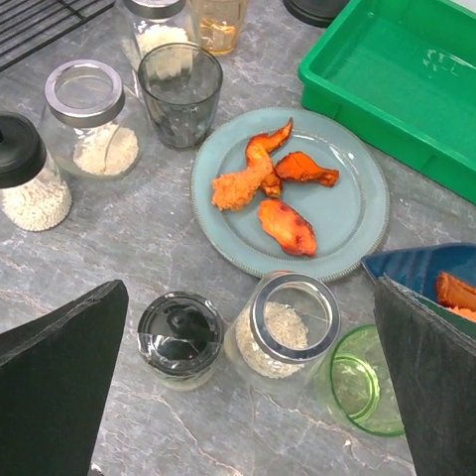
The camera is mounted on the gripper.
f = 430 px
**Dragging the silver-lidded jar seen at (157,22) to the right in the image: away from the centre or toward the centre?
[A] away from the centre
[B] toward the centre**
B

**Scanning the image column by column from right to left, which do you reach first, the bead jar seen at (282,332) or the black-lidded jar seen at (179,324)?
[A] the bead jar
[B] the black-lidded jar**
A

**With scissors working down from the picture's top, which of the silver-lidded jar seen at (157,22) or the bead jar seen at (282,332) do they reach first?
[A] the silver-lidded jar
[B] the bead jar**
A

**To tap the black-lidded jar seen at (179,324) on the edge nearest to the gripper, which edge should the gripper aim for, right or left as seen by the camera?
[A] left
[B] right**
B

**Suppose the picture is drawn on a screen starting at its top row. Which shows up first, the black-lidded jar seen at (179,324) or the silver-lidded jar seen at (157,22)?
[A] the silver-lidded jar
[B] the black-lidded jar**
A

**In the camera's view, would moving the gripper a little to the left bring it sideways nearer to the silver-lidded jar seen at (157,22)?
[A] no
[B] yes**
B

